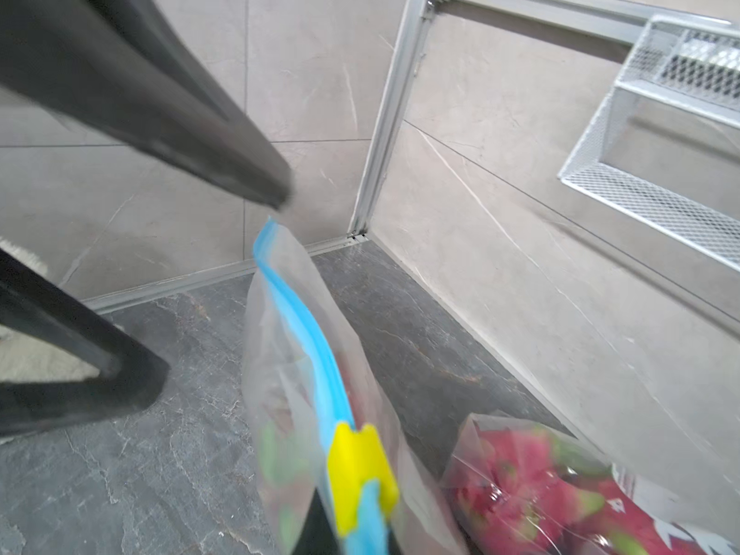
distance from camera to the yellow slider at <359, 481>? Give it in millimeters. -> 73
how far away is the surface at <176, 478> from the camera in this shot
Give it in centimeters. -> 29.4
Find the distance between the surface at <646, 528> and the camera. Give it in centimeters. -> 25.0
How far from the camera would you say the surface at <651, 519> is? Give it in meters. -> 0.256
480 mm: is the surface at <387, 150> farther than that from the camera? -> Yes
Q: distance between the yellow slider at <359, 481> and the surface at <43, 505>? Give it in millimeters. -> 362
